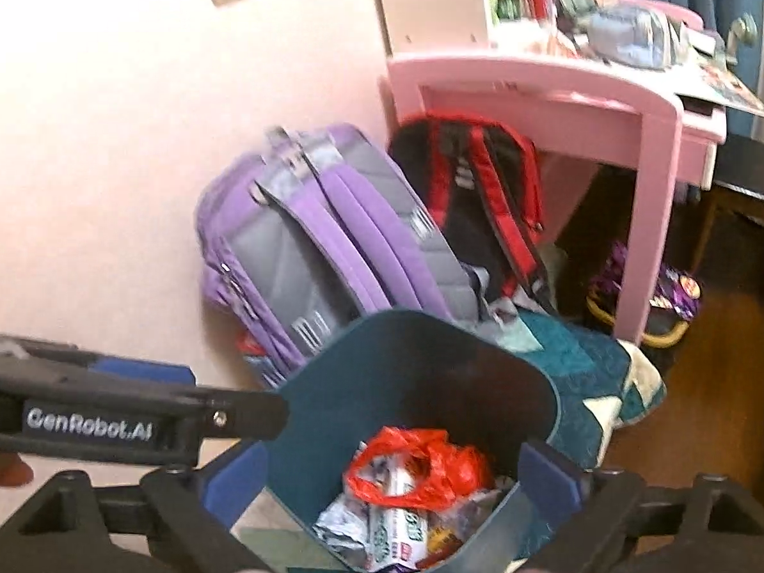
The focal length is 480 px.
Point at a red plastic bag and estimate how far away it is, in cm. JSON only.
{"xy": [453, 472], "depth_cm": 45.6}
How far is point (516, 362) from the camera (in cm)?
40.0
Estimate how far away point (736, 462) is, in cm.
88.9
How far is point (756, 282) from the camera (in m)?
1.253
